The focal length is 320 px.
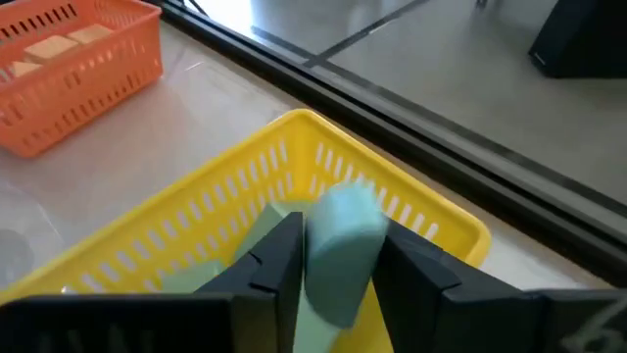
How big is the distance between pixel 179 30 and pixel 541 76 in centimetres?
209.4

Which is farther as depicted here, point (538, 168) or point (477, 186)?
point (538, 168)

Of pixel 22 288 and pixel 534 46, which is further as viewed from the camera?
pixel 534 46

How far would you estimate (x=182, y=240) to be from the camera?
152 millimetres

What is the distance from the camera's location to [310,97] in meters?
0.279

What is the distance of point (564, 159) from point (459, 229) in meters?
1.665

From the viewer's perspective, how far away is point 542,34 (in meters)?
1.791

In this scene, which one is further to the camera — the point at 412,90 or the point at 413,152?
the point at 412,90

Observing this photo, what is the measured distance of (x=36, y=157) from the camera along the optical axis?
0.230 meters

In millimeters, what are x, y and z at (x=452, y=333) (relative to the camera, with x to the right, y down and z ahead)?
(25, 29, 57)

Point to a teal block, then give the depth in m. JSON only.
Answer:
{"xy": [340, 250], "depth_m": 0.085}

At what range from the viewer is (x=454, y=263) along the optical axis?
7.0 cm

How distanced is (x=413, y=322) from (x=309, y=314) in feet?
0.270

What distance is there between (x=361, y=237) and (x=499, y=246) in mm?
146

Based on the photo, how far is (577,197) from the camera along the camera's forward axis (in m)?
1.257

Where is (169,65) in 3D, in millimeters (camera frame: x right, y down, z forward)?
(-138, -105, 309)

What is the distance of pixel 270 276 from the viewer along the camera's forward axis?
0.064 metres

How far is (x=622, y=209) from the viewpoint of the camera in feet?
4.008

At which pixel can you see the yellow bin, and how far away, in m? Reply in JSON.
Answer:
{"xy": [431, 221], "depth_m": 0.142}
